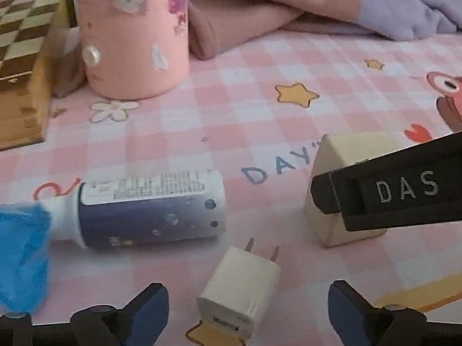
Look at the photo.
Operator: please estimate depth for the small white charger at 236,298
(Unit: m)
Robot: It's 0.15 meters away.
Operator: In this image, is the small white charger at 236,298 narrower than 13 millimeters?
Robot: no
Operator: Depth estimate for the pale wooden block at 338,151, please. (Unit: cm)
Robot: Somewhere near 17 centimeters.
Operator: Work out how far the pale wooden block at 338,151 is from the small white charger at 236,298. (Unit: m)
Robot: Straight line: 0.08 meters.
